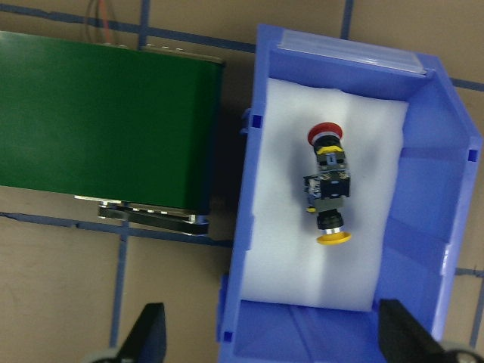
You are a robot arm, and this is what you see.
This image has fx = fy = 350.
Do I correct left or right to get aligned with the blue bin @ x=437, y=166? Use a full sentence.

With respect to the fingers, the blue bin @ x=437, y=166 is located on the right.

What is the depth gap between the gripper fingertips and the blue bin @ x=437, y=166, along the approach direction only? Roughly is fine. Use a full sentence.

The approach depth from the fingertips to the blue bin @ x=437, y=166 is about 0.19 metres.

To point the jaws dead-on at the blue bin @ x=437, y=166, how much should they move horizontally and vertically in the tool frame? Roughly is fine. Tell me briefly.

Go 0.18 metres to the right and 0.05 metres up.

